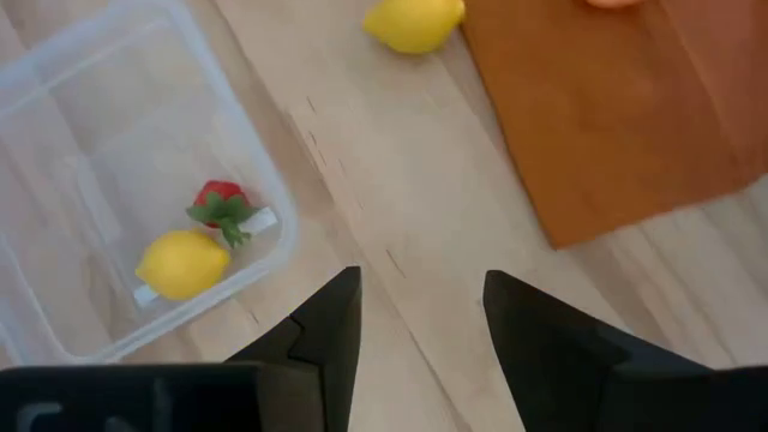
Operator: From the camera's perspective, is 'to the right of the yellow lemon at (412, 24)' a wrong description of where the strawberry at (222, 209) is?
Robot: yes
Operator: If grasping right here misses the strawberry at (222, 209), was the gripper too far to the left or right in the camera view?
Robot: right
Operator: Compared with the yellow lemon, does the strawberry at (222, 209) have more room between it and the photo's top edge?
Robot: yes
